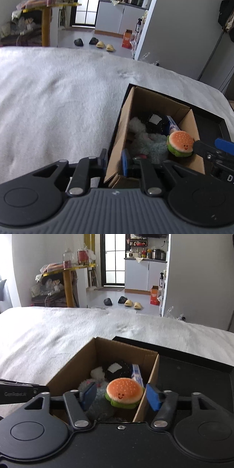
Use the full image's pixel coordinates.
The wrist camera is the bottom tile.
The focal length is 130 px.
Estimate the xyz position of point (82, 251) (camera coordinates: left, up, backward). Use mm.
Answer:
(287, 802, -847)

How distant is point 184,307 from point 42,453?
5.333ft

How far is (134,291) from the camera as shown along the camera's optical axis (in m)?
2.518

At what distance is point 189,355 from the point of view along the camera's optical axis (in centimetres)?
35.0

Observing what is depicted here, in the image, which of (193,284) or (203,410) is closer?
(203,410)

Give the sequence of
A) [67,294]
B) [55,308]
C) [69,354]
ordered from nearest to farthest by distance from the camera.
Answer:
[69,354] < [55,308] < [67,294]

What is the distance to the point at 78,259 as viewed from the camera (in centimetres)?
90.0

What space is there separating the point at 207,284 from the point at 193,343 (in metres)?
1.169

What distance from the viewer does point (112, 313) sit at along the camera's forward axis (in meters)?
0.672

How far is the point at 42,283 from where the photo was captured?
4.269 feet

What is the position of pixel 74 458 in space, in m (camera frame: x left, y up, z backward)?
(0.016, -0.039, -0.035)

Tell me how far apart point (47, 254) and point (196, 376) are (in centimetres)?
203.6

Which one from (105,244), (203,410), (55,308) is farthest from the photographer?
(105,244)

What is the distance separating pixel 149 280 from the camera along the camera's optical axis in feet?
7.530

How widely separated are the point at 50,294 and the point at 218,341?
148.6 cm

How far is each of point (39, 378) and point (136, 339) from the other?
0.354 m

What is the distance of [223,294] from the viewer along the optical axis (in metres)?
1.066

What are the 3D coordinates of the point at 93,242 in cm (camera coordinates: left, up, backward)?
(57.6, 255.7, -237.3)

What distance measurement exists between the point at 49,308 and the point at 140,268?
212.5 centimetres

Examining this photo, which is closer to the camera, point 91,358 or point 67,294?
point 91,358

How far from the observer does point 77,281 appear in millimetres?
1506

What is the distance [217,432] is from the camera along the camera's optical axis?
39 millimetres

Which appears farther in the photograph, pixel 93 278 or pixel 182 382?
pixel 93 278
